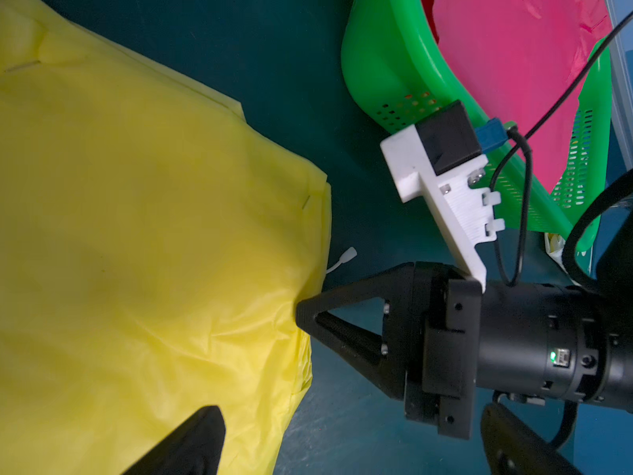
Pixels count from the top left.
the bright green perforated plastic basket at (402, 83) side-to-side offset from the jaws (inches; count right as positive) ... 1
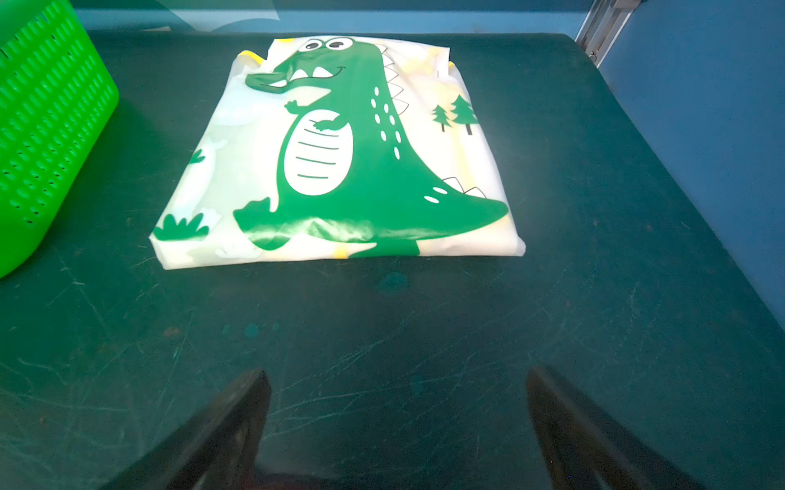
the bright green perforated plastic basket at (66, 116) side-to-side offset from the jaws (inches; count right as positive) ... -10
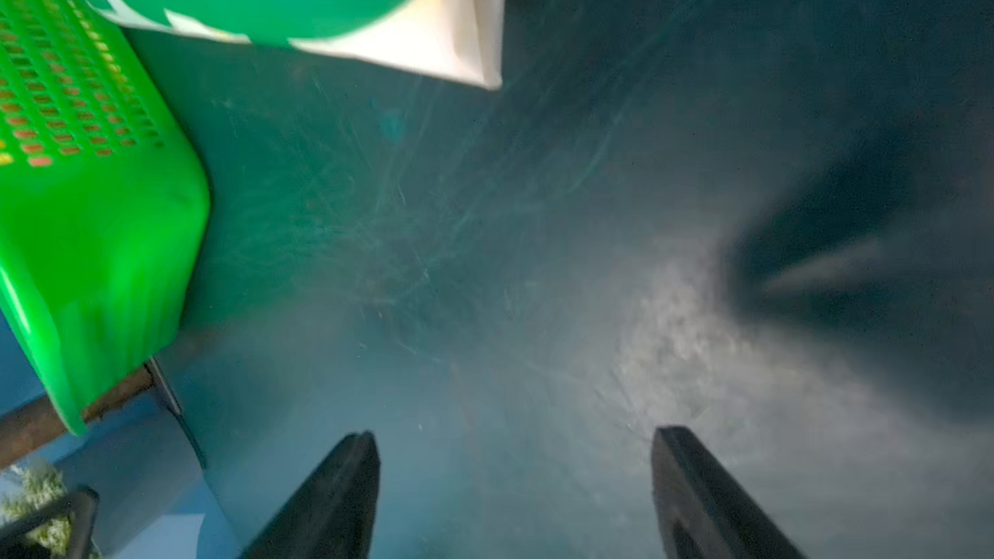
the bright green perforated plastic basket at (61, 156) side-to-side offset from the jaws (inches; positive means right) ... -8
